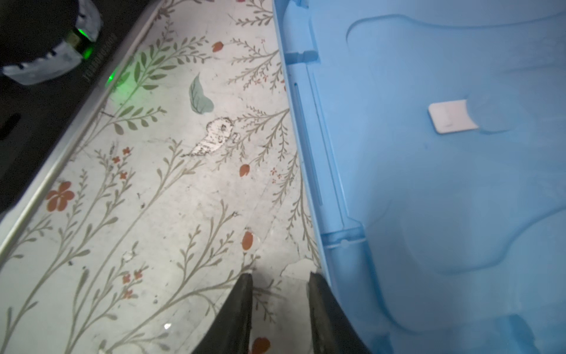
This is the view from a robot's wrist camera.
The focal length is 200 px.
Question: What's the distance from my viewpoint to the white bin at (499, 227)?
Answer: Not visible

Question: How far is pixel (328, 336) from the blue lid at (444, 183)?
Answer: 9.9 cm

